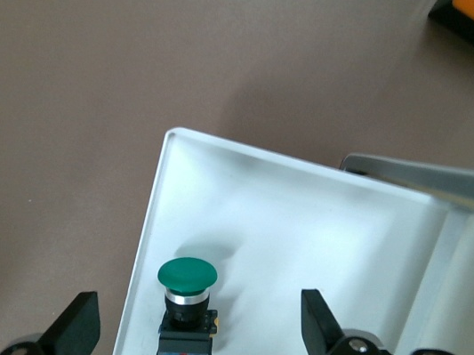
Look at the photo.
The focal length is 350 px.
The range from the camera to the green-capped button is 8 inches.
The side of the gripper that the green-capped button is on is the left.
